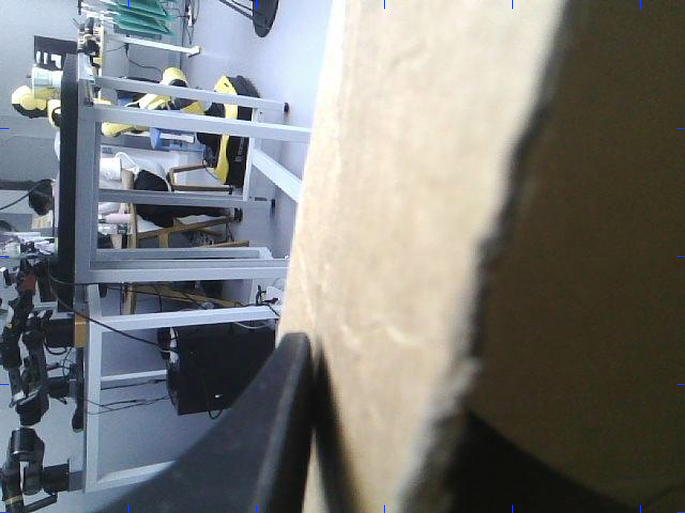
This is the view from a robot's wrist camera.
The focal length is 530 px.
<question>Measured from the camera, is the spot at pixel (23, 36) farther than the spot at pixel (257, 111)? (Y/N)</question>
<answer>Y</answer>
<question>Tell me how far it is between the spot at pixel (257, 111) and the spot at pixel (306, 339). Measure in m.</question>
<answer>The segment joining the spot at pixel (257, 111) and the spot at pixel (306, 339) has a length of 3.09 meters.</answer>
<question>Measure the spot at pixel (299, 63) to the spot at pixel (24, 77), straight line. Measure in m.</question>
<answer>The estimated distance from the spot at pixel (24, 77) to the spot at pixel (299, 63) is 3.35 meters.</answer>
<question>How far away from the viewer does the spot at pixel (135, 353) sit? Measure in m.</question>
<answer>Measured from the camera, the spot at pixel (135, 353) is 2.63 meters away.</answer>
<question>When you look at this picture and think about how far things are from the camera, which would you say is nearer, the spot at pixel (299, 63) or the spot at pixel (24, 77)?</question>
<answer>Of the spot at pixel (299, 63) and the spot at pixel (24, 77), the one in front from the camera's view is the spot at pixel (299, 63).</answer>
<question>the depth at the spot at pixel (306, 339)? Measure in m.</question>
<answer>The spot at pixel (306, 339) is at a depth of 0.11 meters.</answer>
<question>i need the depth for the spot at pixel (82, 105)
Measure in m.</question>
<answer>The spot at pixel (82, 105) is at a depth of 1.70 meters.</answer>
